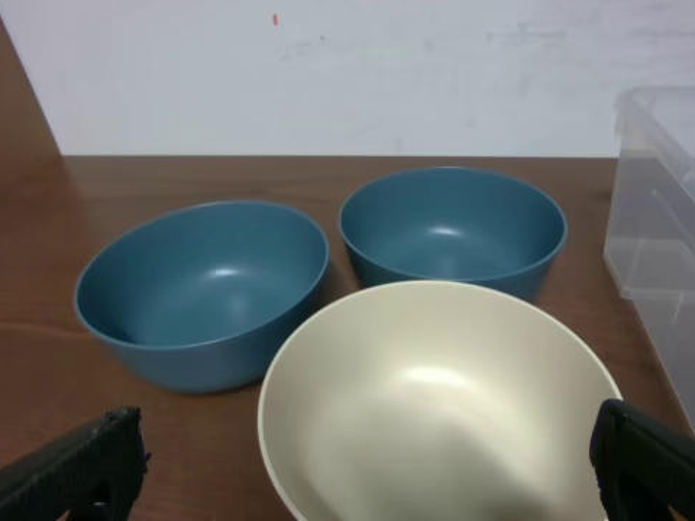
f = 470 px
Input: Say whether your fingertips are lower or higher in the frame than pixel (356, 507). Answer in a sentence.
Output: The fingertips are higher in the frame.
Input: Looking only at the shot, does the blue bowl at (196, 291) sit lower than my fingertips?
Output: No.
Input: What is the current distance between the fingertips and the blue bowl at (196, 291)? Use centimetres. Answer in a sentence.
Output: From the end effector fingertips to the blue bowl at (196, 291) it is 32.7 centimeters.
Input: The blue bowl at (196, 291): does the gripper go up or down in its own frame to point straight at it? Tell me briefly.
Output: It's down in the gripper's frame.
